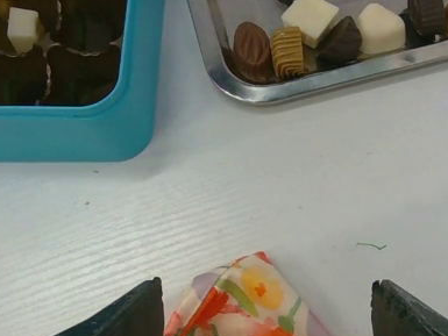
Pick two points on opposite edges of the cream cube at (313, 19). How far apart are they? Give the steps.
Actual size ≈ 2.9 cm
Edges: (292, 3), (327, 30)
Apparent size = √((327 - 292)² + (30 - 3)²) = 44 px
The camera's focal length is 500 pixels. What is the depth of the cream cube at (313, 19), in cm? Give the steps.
Distance = focal length × actual size / apparent size = 500 × 2.9 / 44 = 33.0 cm
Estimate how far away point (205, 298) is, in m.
0.255
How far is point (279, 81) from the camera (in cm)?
31.6
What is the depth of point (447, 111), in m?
0.316
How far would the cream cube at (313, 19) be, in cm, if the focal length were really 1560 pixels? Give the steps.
Distance = focal length × actual size / apparent size = 1560 × 2.9 / 44 = 102.8 cm
